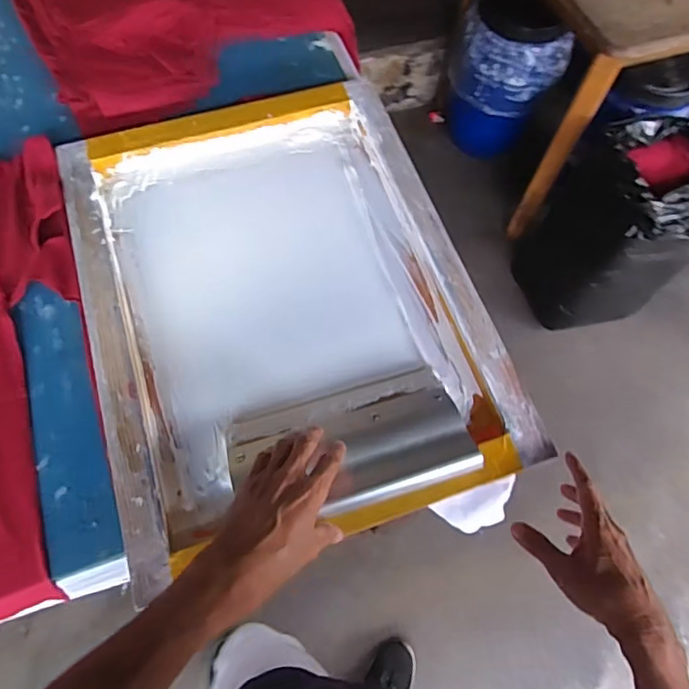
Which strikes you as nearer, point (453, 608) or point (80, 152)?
point (80, 152)

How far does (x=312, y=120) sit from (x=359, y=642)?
120.3cm

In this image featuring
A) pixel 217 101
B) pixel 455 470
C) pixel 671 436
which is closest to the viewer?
pixel 455 470

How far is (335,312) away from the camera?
0.678m

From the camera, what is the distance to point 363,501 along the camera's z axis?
0.533 meters

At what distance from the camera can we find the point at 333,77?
0.863 m

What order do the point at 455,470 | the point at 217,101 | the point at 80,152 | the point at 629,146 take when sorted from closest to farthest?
1. the point at 455,470
2. the point at 80,152
3. the point at 217,101
4. the point at 629,146

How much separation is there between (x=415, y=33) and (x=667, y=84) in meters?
1.229

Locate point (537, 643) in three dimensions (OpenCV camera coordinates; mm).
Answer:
(484, 750, 1325)

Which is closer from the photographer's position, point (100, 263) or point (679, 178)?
point (100, 263)

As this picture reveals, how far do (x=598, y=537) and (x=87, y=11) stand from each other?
91.6cm

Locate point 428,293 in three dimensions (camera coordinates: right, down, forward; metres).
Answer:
(0.108, -0.066, 0.686)

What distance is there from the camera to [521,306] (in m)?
1.731

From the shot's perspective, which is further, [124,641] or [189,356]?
[189,356]

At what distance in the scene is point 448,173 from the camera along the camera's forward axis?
2.076 metres

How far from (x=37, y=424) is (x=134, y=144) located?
39.4 centimetres

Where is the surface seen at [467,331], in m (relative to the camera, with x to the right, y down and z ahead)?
(0.147, -0.016, 0.631)

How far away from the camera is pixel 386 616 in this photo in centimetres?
134.6

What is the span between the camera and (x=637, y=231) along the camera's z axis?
4.142 ft

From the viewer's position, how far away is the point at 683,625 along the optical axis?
139.4 centimetres

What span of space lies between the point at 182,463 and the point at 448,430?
0.296 meters

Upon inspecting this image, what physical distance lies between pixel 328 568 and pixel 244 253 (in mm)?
961

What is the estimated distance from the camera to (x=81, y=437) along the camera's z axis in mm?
618
